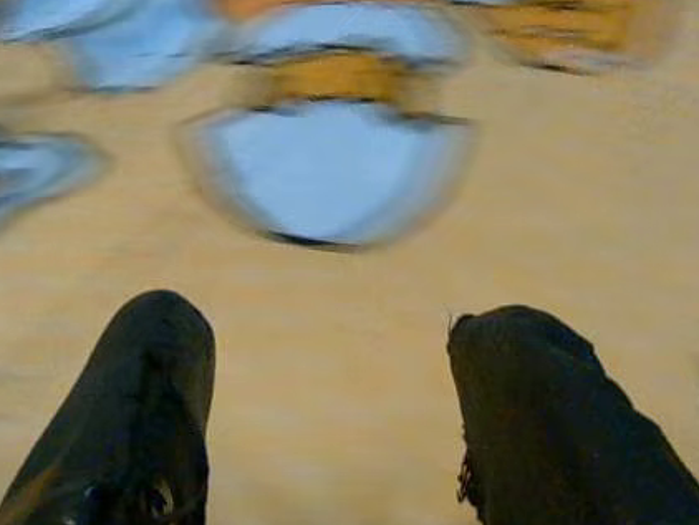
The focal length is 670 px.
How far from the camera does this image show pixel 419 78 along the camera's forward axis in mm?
419

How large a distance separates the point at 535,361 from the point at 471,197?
26.6cm

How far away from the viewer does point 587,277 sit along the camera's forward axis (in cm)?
30.5

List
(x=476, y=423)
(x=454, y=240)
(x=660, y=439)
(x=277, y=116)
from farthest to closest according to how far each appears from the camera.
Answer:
(x=277, y=116) > (x=454, y=240) > (x=476, y=423) > (x=660, y=439)

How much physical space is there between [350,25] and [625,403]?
0.427 meters

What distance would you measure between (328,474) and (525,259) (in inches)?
5.36

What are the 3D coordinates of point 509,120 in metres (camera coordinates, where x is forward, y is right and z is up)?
(0.392, 0.089, 0.080)

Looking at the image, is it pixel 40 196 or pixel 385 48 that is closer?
pixel 40 196

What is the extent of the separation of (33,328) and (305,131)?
0.180m

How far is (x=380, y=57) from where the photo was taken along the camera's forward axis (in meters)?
0.434

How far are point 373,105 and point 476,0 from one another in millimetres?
169

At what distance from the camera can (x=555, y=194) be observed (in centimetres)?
34.5

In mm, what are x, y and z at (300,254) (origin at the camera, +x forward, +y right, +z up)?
(307, -23, 3)

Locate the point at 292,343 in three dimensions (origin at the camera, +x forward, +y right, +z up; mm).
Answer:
(270, -24, -33)

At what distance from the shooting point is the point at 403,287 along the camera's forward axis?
29.7 cm

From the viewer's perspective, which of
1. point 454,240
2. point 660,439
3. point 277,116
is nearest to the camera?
point 660,439

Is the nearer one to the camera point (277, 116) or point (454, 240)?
point (454, 240)

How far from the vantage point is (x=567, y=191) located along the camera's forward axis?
13.69 inches

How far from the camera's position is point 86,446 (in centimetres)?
6.2

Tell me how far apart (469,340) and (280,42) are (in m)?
0.378

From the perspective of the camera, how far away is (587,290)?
0.987 feet

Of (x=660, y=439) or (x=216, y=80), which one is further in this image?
(x=216, y=80)

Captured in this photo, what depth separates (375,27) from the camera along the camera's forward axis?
0.463m
